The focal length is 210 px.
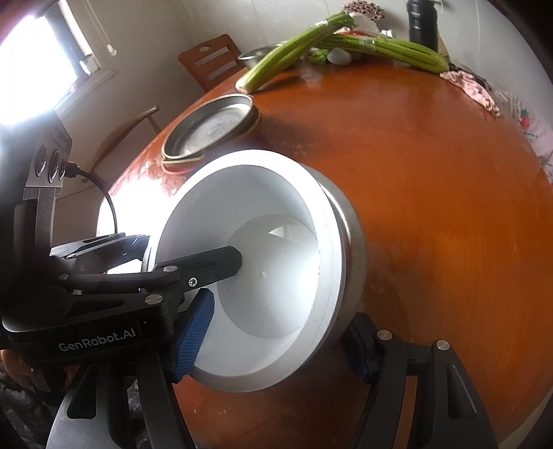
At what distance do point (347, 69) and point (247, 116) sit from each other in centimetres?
36.4

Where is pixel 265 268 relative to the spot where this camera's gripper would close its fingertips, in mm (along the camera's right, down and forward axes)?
(-5, -18, -7)

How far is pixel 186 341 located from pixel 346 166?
213 millimetres

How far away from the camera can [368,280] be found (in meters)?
0.149

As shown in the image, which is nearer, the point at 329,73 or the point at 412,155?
the point at 412,155

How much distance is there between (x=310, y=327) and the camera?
6.8 cm

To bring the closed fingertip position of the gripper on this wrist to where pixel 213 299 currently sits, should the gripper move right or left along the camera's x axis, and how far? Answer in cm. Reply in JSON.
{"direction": "left", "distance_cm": 3.4}

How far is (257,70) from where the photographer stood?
13.34 inches

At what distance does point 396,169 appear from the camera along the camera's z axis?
0.194m

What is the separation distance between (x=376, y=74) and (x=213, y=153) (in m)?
0.424

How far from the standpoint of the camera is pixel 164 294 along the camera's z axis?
0.248 ft

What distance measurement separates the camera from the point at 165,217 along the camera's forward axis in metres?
0.111

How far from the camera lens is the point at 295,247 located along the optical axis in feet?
0.379

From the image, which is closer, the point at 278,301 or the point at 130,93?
the point at 278,301

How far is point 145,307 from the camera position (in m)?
0.061

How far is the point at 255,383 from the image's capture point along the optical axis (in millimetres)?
73

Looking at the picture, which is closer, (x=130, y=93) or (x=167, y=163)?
(x=167, y=163)

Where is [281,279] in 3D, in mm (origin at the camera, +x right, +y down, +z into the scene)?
(5, 24, 116)

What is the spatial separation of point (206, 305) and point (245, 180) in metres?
0.067

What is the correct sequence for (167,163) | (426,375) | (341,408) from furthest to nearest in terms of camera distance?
(167,163), (341,408), (426,375)

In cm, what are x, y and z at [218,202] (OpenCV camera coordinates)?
(-3.1, -1.9, 11.9)

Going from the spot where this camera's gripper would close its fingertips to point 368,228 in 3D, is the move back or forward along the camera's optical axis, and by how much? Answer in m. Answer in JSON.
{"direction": "forward", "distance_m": 0.042}

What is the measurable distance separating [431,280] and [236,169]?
0.163 metres

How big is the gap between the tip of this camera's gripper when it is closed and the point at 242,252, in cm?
3.3

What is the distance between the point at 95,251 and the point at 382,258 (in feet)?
0.701

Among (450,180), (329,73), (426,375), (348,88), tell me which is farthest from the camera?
(329,73)

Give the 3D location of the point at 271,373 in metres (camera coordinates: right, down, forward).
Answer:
(0.000, 0.053, 0.071)
